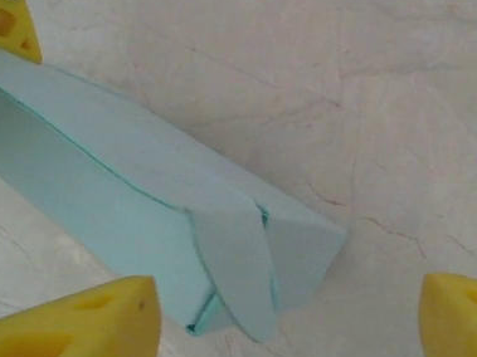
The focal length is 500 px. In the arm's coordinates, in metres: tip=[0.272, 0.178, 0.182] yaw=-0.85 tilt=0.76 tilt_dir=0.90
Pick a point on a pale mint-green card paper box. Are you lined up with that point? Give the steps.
Pale mint-green card paper box: at (237, 254)
Spot straight below the gripper: (343, 273)
Error right in the picture ≈ -0.018 m
Error up in the picture ≈ 0.009 m
Picture right, in the arm's axes = (cos(yaw), sin(yaw)) = (cos(-0.85), sin(-0.85)) = (0.660, -0.751)
Picture up, in the arm's axes = (-sin(yaw), cos(yaw)) = (0.751, 0.660)
Move = error right × picture right + error up × picture up = -0.018 × (0.660, -0.751) + 0.009 × (0.751, 0.660) = (-0.005, 0.019) m
Target = tip + move = (0.272, 0.178) + (-0.005, 0.019) = (0.267, 0.197) m
Length of the move = √((-0.005)² + 0.019²) = 0.01965 m
Lined up (within 0.02 m)? 0.01965 < 0.02, so yes
